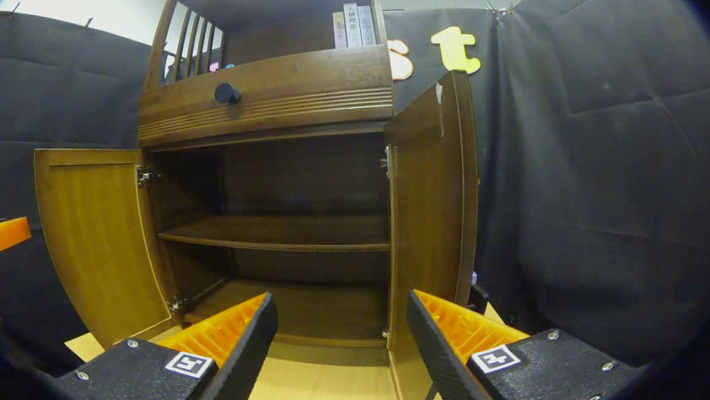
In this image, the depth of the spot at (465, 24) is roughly 93 centimeters.
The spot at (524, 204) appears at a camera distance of 90 centimeters.
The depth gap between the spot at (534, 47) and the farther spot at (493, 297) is 35 centimeters.
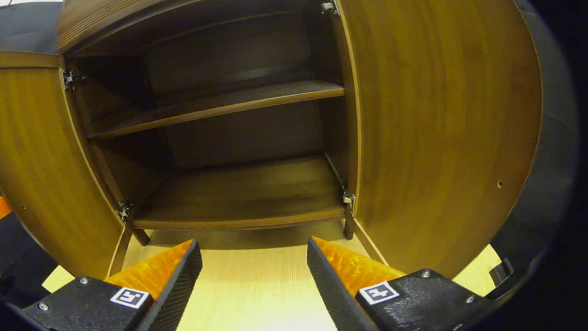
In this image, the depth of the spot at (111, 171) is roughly 31 centimeters.
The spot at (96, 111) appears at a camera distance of 26 centimeters.
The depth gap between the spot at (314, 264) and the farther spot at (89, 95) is 11 centimeters.
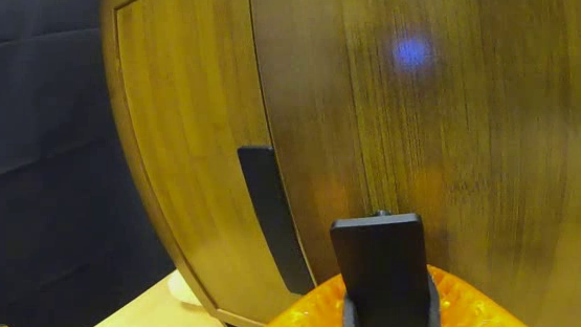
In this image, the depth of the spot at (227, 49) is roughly 14 centimeters.
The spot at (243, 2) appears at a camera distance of 13 centimeters.
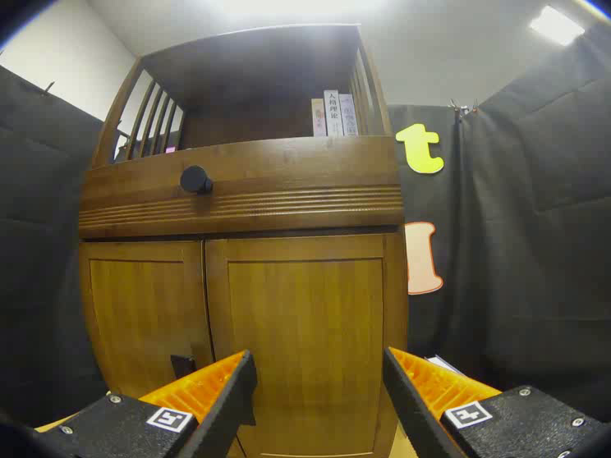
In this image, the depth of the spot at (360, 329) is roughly 30 centimeters.
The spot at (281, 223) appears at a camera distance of 32 centimeters.
